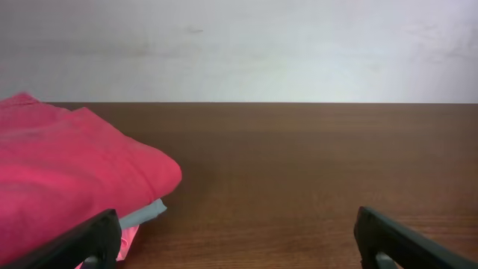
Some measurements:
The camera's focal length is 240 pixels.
**Question:** Left or right of the claw is the red cloth @ [78, 171]?
**Answer:** left

**Question:** What's the distance to the red cloth @ [78, 171] from the camera position?
**Answer:** 20.5 cm

